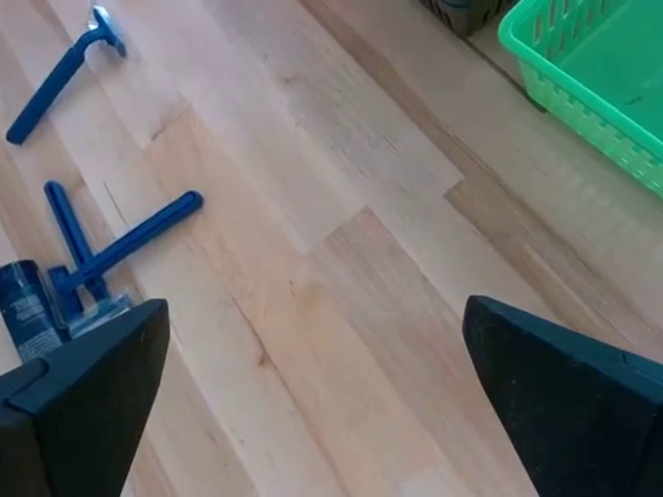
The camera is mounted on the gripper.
How far does the camera sit from the spot at (x=188, y=100)?
Close to 26.9 centimeters.
Tell me the distance from the camera to the spot at (x=321, y=24).
Its depth is about 25.1 centimeters.
Which one is closer to the lens, the spot at (x=576, y=326) or the spot at (x=112, y=164), in this image?
Pretty sure it's the spot at (x=576, y=326).
I need to know: is the spot at (x=598, y=211) over 10 centimeters from the camera? Yes or no?
Yes.
